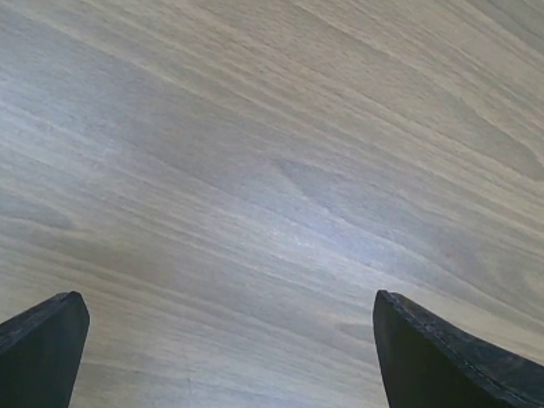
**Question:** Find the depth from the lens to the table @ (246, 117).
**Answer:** around 27.1 cm

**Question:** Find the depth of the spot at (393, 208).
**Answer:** around 30.0 cm

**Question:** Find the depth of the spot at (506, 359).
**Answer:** around 9.4 cm

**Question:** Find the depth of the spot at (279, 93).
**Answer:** around 27.7 cm

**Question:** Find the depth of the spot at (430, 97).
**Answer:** around 30.9 cm

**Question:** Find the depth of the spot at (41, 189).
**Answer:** around 23.6 cm

